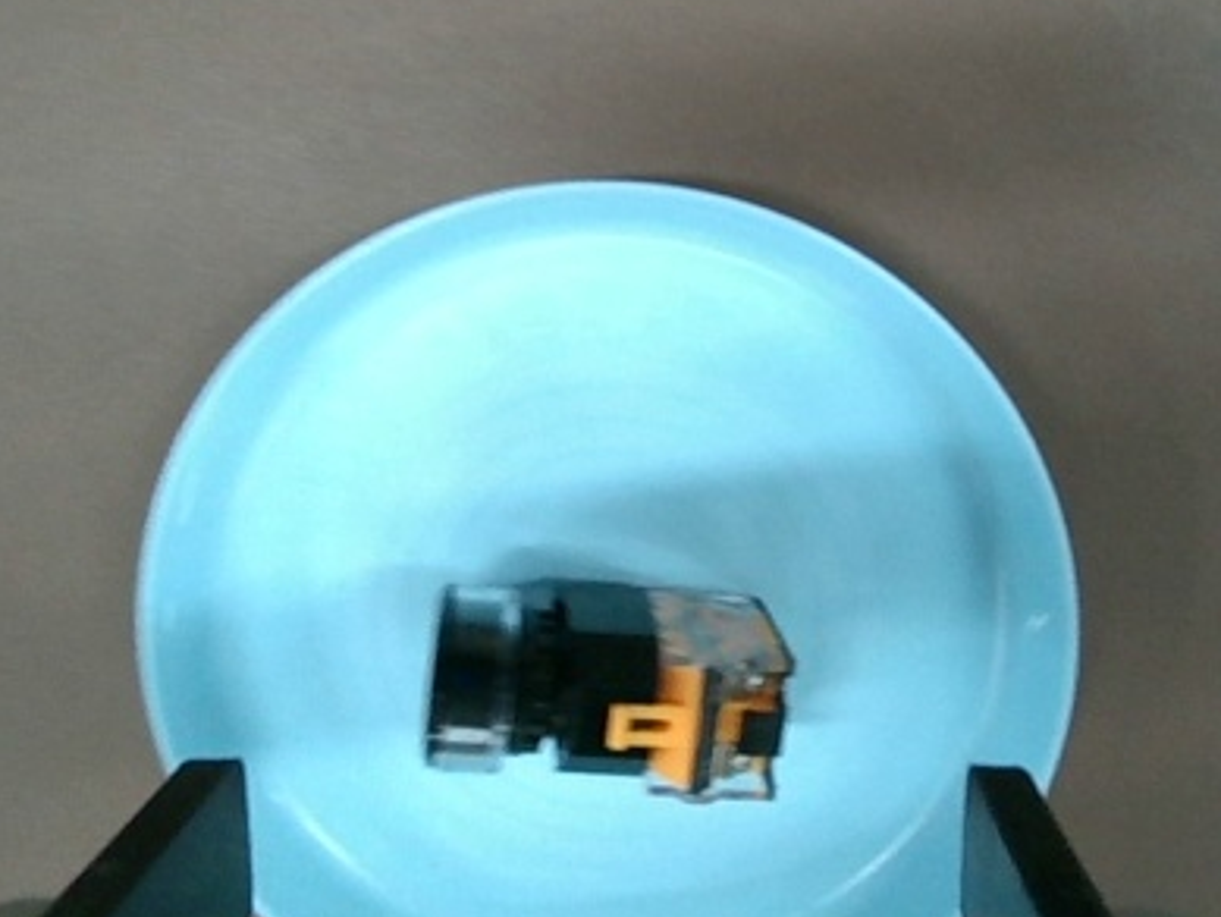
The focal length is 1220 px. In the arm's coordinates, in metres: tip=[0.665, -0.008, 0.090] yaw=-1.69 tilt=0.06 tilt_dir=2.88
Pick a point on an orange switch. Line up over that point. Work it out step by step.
Orange switch: at (610, 689)
Where the gripper would land: (627, 667)
Gap right in the image ≈ -0.003 m
Gap up in the image ≈ -0.004 m
Image right, in the arm's axes = (cos(yaw), sin(yaw)) = (cos(-1.69), sin(-1.69)) = (-0.119, -0.993)
Image up, in the arm's axes = (-sin(yaw), cos(yaw)) = (0.993, -0.119)
Move = gap right × image right + gap up × image up = -0.003 × (-0.119, -0.993) + (-0.004) × (0.993, -0.119) = (-0.004, 0.003) m
New position = tip + move = (0.665, -0.008) + (-0.004, 0.003) = (0.661, -0.005) m
Length of the move = √((-0.004)² + 0.003²) = 0.005 m
Lined up to begin with (within 0.02 m)? 0.005 < 0.02, so yes
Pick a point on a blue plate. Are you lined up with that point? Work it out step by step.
Blue plate: at (610, 359)
Where the gripper would land: (627, 667)
Gap right in the image ≈ -0.004 m
Gap up in the image ≈ 0.052 m
Image right, in the arm's axes = (cos(yaw), sin(yaw)) = (cos(-1.69), sin(-1.69)) = (-0.119, -0.993)
Image up, in the arm's axes = (-sin(yaw), cos(yaw)) = (0.993, -0.119)
Move = gap right × image right + gap up × image up = -0.004 × (-0.119, -0.993) + 0.052 × (0.993, -0.119) = (0.052, -0.002) m
New position = tip + move = (0.665, -0.008) + (0.052, -0.002) = (0.717, -0.010) m
Length of the move = √(0.052² + (-0.002)²) = 0.052 m
Lined up (within 0.02 m)? 0.052 ≥ 0.02, so no
